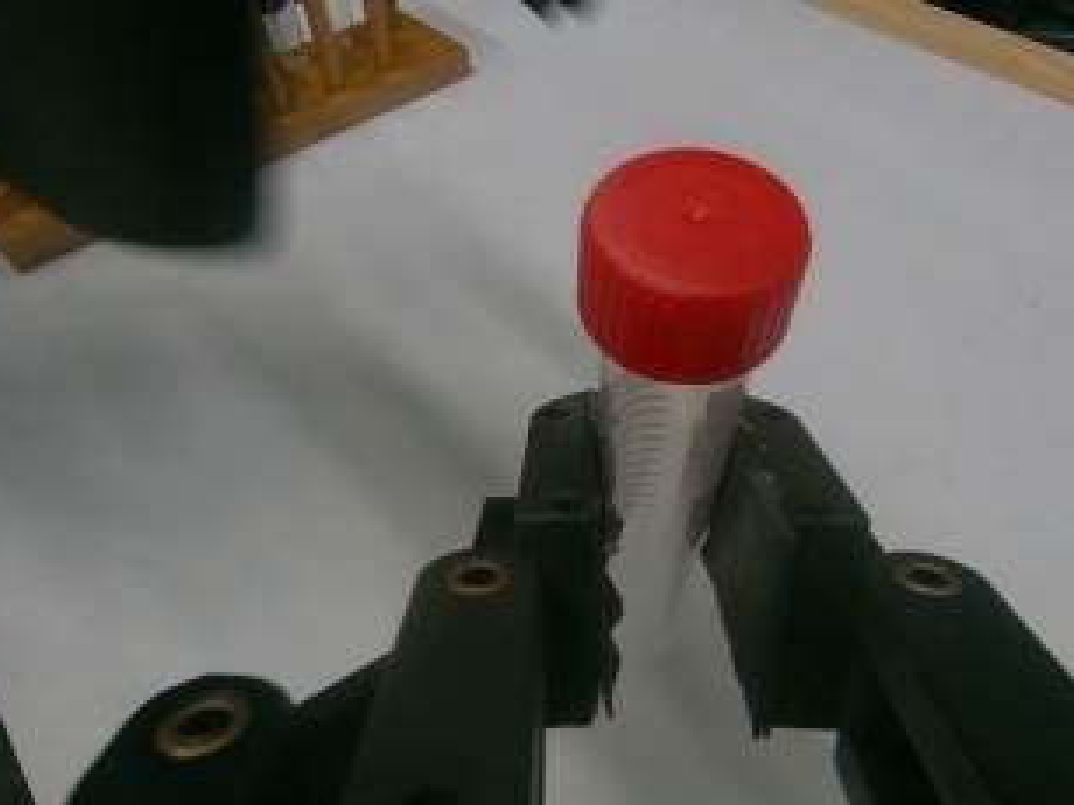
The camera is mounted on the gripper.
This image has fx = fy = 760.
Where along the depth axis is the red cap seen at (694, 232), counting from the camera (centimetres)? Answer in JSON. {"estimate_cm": 5.7}
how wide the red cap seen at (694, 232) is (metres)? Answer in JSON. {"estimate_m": 0.016}
